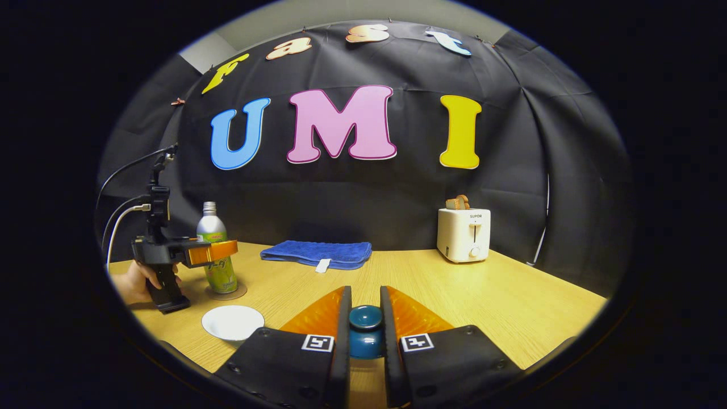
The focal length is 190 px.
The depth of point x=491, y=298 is 24.3 cm.
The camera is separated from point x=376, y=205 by 63.5 cm.
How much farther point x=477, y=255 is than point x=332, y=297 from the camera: 30.9 cm.
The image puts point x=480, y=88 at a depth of 45.7 cm.
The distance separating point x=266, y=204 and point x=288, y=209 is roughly 10.4 cm.
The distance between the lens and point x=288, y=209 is 65.1 cm.
